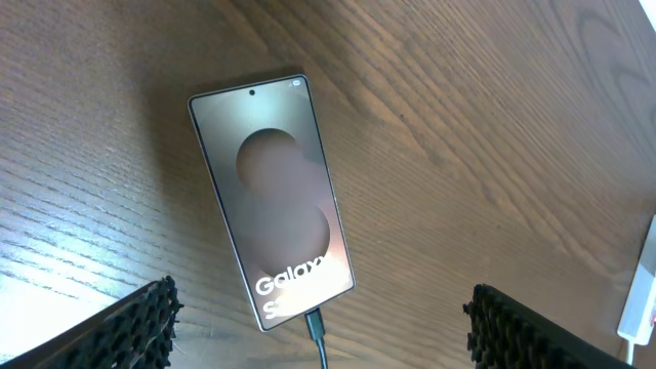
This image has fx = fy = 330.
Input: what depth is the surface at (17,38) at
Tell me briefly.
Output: The camera is 0.159 m from the surface at (17,38).
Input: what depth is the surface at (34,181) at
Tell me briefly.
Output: The camera is 0.167 m from the surface at (34,181).
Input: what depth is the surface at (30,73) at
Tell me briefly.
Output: The camera is 0.162 m from the surface at (30,73).
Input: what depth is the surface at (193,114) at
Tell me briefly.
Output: The camera is 0.192 m from the surface at (193,114).
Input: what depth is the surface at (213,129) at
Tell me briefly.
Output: The camera is 0.197 m from the surface at (213,129).
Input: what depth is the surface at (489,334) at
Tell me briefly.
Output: The camera is 0.085 m from the surface at (489,334).
